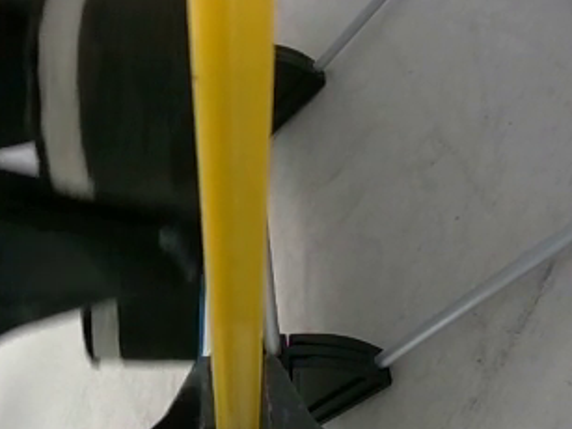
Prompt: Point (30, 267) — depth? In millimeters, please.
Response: 97 millimeters

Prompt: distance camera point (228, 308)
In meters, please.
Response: 0.082 meters

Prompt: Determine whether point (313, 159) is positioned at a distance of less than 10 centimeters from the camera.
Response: No

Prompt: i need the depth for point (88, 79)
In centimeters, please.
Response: 8.6 centimeters

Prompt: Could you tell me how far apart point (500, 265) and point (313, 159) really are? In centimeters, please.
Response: 11.7 centimeters

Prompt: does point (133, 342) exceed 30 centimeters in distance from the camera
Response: No

